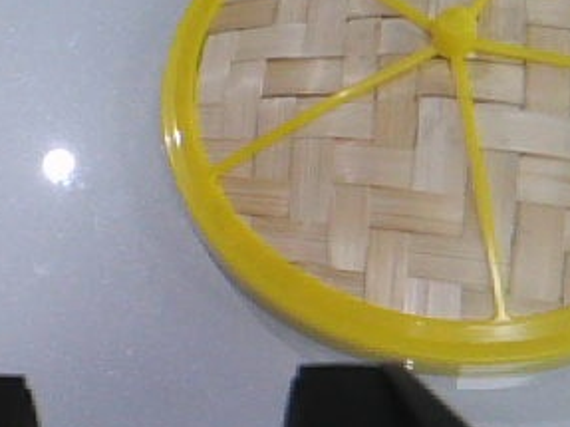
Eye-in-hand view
what depth is the point at x=12, y=213 at
Options: 18.9 centimeters | 27.2 centimeters | 13.2 centimeters | 39.0 centimeters
39.0 centimeters
From where this photo was taken, how far away is the point at x=354, y=80?
Options: 20.1 centimeters | 11.0 centimeters | 36.5 centimeters
36.5 centimeters
Depth to the point at x=22, y=223, please.
Options: 6.5 centimeters | 38.7 centimeters | 21.4 centimeters | 11.8 centimeters
38.7 centimeters
Measure the point at x=22, y=223 to the point at x=76, y=422, straight line.
Options: 17.5 centimeters | 8.6 centimeters
8.6 centimeters
Could you figure out which of the point at x=76, y=422 and the point at x=16, y=0 is farther away?
Options: the point at x=16, y=0 | the point at x=76, y=422
the point at x=16, y=0
what's the real distance the point at x=187, y=283 to the point at x=354, y=80
Options: 9.8 centimeters | 64.2 centimeters | 34.3 centimeters | 18.3 centimeters
9.8 centimeters
In this picture, how far from the camera is the point at x=187, y=283?
Options: 37.3 centimeters | 69.3 centimeters
37.3 centimeters
